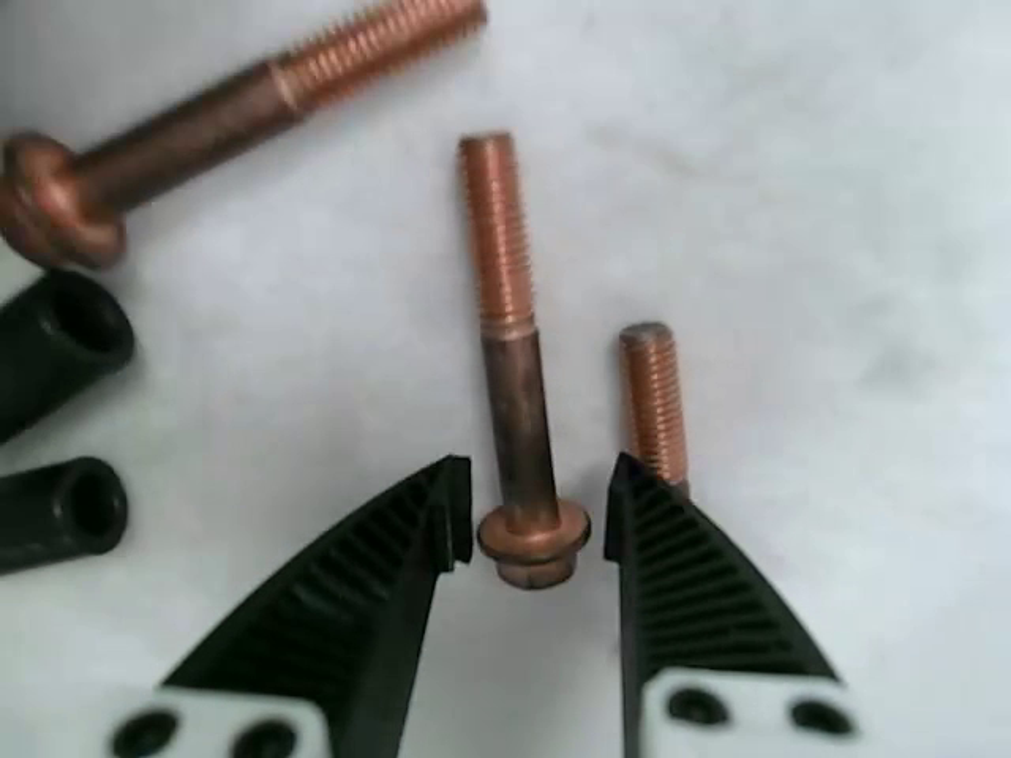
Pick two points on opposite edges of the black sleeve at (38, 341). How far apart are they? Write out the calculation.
Physical span ≈ 1.8 cm
Edges: (11, 299), (74, 396)
Apparent span = √((74 − 11)² + (396 − 299)²) = 116 px
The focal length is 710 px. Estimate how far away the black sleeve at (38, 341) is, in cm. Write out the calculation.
Distance = focal length × physical span ÷ apparent span = 710 × 1.8 ÷ 116 = 11.0 cm
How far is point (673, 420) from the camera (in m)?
0.128
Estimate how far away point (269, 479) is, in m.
0.141
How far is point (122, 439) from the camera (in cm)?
13.8
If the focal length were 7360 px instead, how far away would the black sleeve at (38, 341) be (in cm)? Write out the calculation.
Distance = focal length × physical span ÷ apparent span = 7360 × 1.8 ÷ 116 = 114.2 cm
